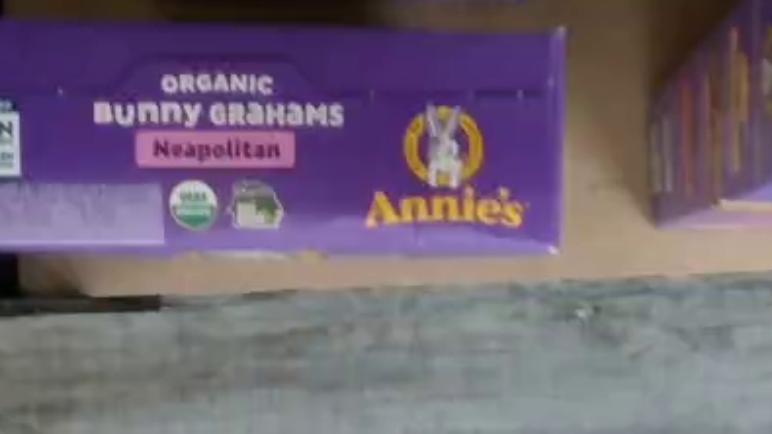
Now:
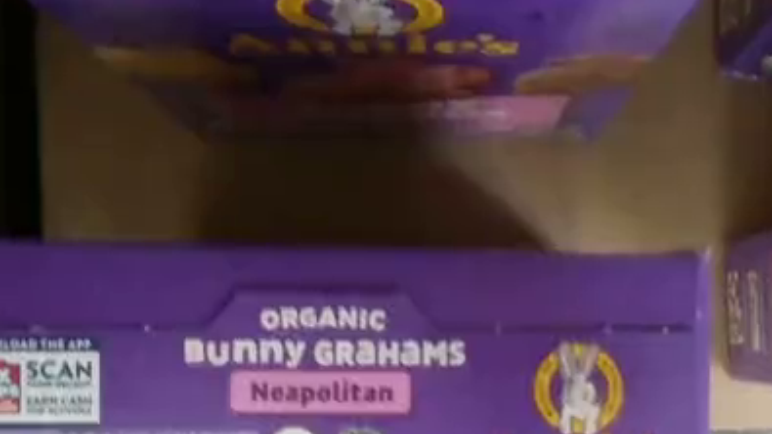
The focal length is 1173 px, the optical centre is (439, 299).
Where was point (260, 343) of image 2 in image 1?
[161, 105]
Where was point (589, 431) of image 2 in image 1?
[453, 183]
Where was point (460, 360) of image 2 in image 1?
[339, 121]
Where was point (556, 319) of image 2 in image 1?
[424, 86]
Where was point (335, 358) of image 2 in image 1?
[228, 119]
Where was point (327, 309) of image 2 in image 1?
[220, 75]
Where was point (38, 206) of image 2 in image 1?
hidden
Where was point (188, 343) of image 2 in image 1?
[97, 105]
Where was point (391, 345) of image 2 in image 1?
[278, 107]
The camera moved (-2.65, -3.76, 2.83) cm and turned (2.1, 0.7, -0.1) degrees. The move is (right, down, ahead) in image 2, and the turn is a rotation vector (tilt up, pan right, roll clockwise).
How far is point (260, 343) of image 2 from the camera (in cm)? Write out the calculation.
Match in image 1: (161, 105)
Lens distortion: small
With the camera's turn undone = (161, 105) rotated by (-2.1, -0.7, 0.1) degrees = (148, 148)
Shift in y = 148 - 343 = -195 px
Pixels from centre = 148 - 299 = -151 px
Depth = (focal length × move down - pixels from centre × move ahead) / shift = (1173 × (-3.76) - (-151) × 2.83) / (-195) = (-4410.48 - (-427.33)) / (-195) = -3983.15 / (-195) = 20.4 cm
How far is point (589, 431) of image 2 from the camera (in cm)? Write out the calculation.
Match in image 1: (453, 183)
Lens distortion: small
With the camera's turn undone = (453, 183) rotated by (-2.1, -0.7, 0.1) degrees = (439, 226)
Shift in y = 226 - 431 = -205 px
Pixels from centre = 226 - 299 = -73 px
Depth = (focal length × move down - pixels from centre × move ahead) / shift = (1173 × (-3.76) - (-73) × 2.83) / (-205) = (-4410.48 - (-206.59)) / (-205) = -4203.89 / (-205) = 20.5 cm
